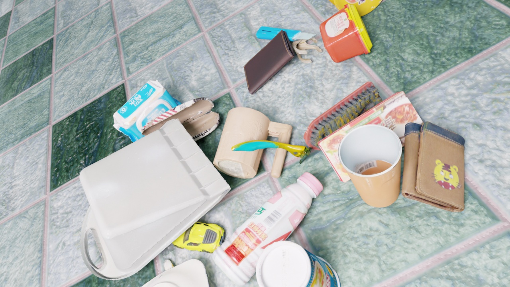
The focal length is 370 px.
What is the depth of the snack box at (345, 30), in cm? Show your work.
Edges: (346, 4), (367, 53)
Actual span across the view: about 10.5 cm
Apparent span = sqrt((367 - 346)^2 + (53 - 4)^2) = 53 px
Depth = focal length * actual span / apparent span = 370 * 10.5 / 53 = 73.3 cm
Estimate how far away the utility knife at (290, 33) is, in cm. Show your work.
Edges: (256, 31), (312, 37)
Actual span across the view: about 12.2 cm
Apparent span = sqrt((312 - 256)^2 + (37 - 31)^2) = 56 px
Depth = focal length * actual span / apparent span = 370 * 12.2 / 56 = 80.6 cm
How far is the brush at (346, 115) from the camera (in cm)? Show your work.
Edges: (305, 143), (376, 88)
Actual span across the view: about 15.2 cm
Apparent span = sqrt((376 - 305)^2 + (143 - 88)^2) = 90 px
Depth = focal length * actual span / apparent span = 370 * 15.2 / 90 = 62.5 cm
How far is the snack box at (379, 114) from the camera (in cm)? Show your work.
Edges: (330, 164), (416, 110)
Actual span across the view: about 15.9 cm
Apparent span = sqrt((416 - 330)^2 + (164 - 110)^2) = 102 px
Depth = focal length * actual span / apparent span = 370 * 15.9 / 102 = 57.7 cm
